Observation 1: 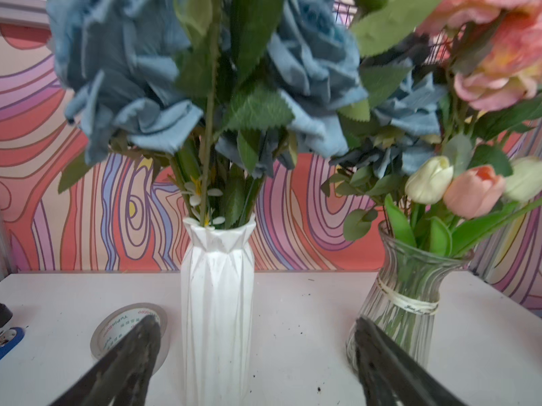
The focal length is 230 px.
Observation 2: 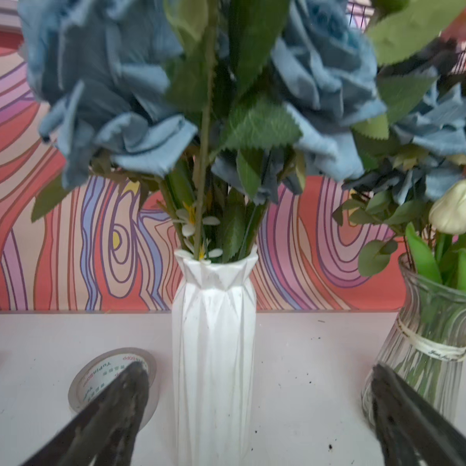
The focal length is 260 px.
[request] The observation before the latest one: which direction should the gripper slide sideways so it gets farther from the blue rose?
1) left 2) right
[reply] 2
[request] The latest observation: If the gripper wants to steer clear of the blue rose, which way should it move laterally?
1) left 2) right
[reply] 2
